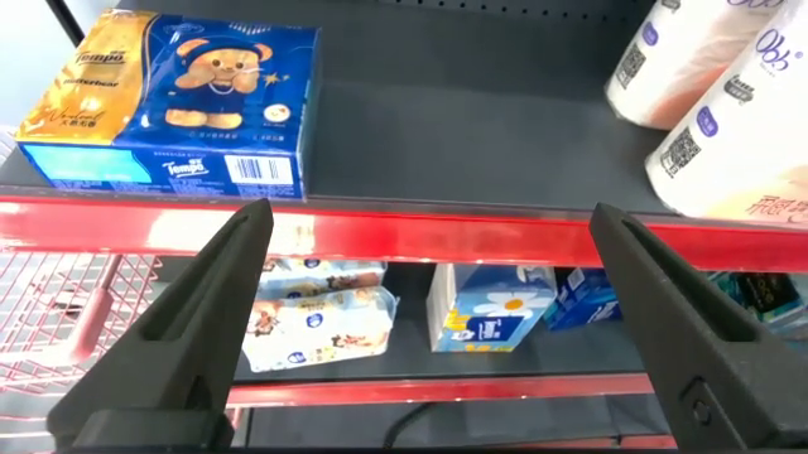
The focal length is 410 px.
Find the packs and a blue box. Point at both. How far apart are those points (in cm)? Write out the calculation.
Packs: pixel (720, 114), depth ≈ 27.0 cm
Blue box: pixel (190, 101), depth ≈ 26.1 cm
Gap in the image plane ≈ 34.5 cm
Depth gap = 27.0 - 26.1 = 0.9 cm
Total distance = √(gap in the image plane² + depth gap²) = √(34.5² + 0.9²) = 34.5 cm
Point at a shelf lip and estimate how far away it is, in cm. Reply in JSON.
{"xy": [417, 235], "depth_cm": 30.2}
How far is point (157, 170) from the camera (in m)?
0.255
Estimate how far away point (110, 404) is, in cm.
6.4
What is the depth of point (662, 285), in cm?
9.2
